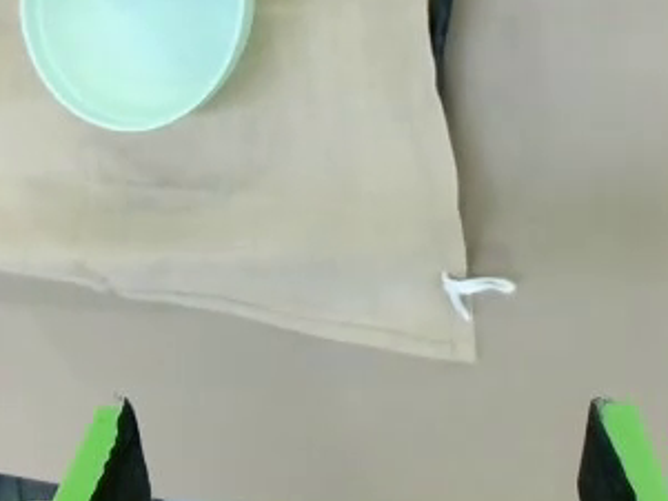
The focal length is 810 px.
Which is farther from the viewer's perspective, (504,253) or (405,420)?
(405,420)

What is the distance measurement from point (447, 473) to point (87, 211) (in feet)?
0.768

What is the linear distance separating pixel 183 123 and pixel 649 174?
8.76 inches

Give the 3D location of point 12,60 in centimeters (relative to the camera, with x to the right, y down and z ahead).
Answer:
(-17.9, -10.3, 41.3)

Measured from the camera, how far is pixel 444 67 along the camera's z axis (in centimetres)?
35.2

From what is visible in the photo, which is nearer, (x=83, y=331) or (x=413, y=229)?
(x=413, y=229)

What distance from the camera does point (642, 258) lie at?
0.350 metres

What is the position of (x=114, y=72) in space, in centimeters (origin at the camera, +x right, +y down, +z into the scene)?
(-10.4, -8.3, 36.3)

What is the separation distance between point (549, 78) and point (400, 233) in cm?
9.6

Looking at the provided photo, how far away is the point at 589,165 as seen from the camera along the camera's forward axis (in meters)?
0.346

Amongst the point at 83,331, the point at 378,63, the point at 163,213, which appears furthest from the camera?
the point at 83,331

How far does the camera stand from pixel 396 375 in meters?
0.403

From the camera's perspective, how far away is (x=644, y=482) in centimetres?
10.8

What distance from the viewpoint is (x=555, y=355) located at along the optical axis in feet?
1.230

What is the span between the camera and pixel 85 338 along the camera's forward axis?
45.5 centimetres

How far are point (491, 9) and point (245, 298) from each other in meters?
0.189

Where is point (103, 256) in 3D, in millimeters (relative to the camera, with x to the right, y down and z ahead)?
(-121, 4, 413)

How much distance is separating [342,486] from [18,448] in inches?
8.85

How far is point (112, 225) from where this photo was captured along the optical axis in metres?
0.410

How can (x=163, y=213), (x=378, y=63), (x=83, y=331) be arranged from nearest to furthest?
(x=378, y=63)
(x=163, y=213)
(x=83, y=331)

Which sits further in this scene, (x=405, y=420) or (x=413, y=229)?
(x=405, y=420)

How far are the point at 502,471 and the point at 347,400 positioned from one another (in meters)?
0.089

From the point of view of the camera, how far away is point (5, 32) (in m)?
0.410
